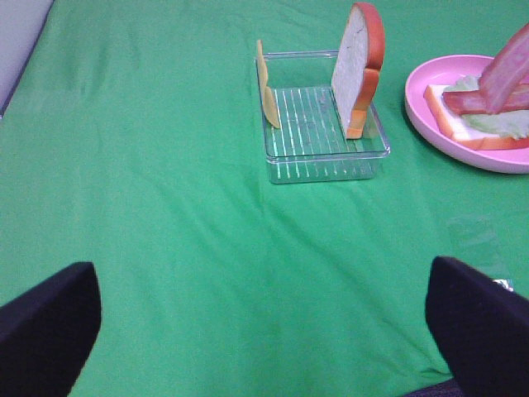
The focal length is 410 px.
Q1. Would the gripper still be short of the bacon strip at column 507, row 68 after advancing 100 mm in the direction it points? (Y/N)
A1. Y.

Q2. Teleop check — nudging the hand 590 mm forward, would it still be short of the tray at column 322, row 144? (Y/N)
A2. N.

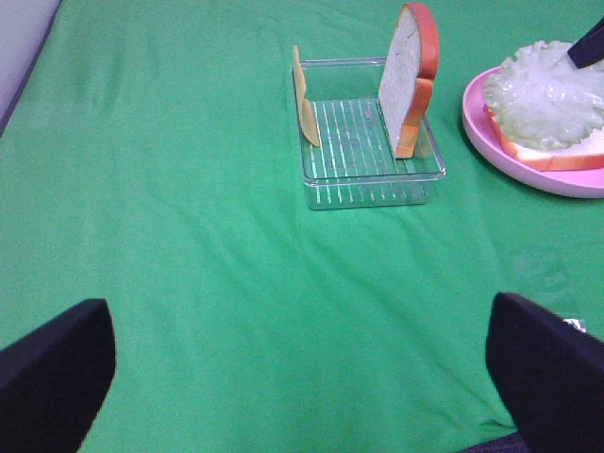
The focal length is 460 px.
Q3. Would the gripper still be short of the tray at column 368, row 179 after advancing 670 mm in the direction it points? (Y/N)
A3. N.

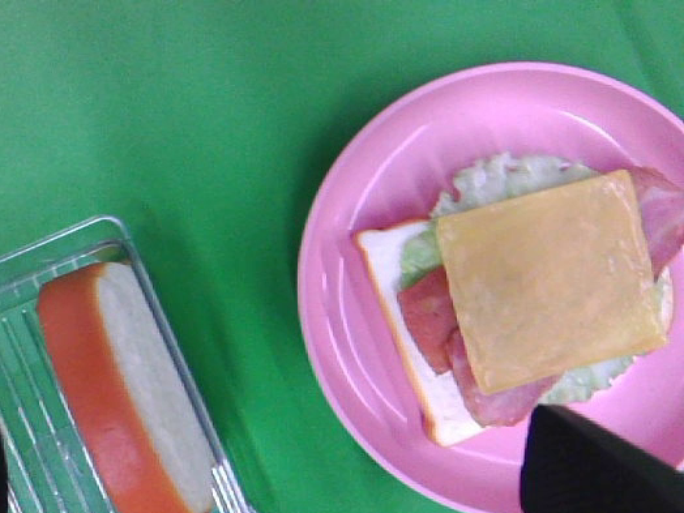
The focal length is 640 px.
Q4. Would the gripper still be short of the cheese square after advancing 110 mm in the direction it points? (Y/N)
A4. Y.

